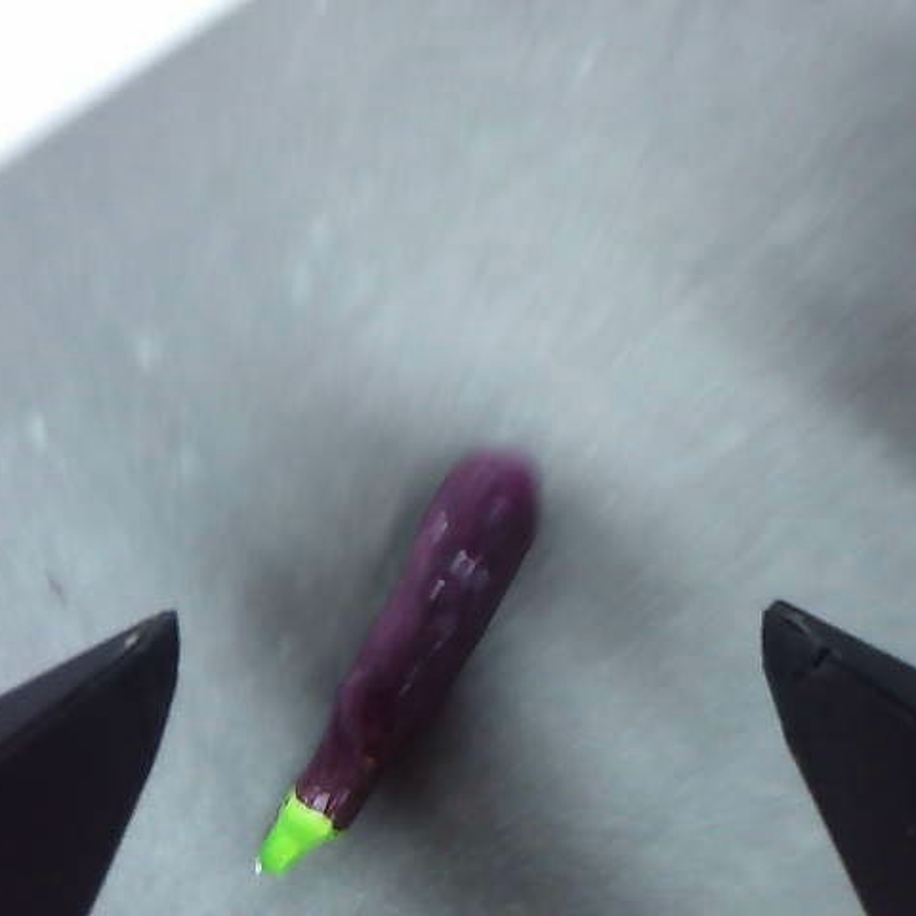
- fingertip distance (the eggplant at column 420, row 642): 182mm.
